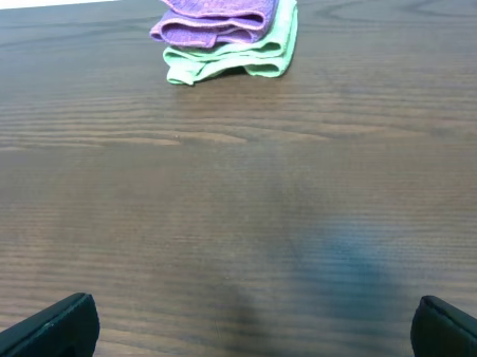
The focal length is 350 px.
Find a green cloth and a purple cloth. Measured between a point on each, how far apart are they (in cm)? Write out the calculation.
Green cloth: pixel (198, 63), depth: about 36.9 cm
Purple cloth: pixel (202, 22), depth: about 34.5 cm
Offset in the image plane: about 3.4 cm
Depth offset = 36.9 - 34.5 = 2.4 cm
Total distance = sqrt(offset in the image plane^2 + depth offset^2) = sqrt(3.4^2 + 2.4^2) = 4.2 cm
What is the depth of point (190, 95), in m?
0.365
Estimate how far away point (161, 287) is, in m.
0.229
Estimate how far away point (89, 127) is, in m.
0.347
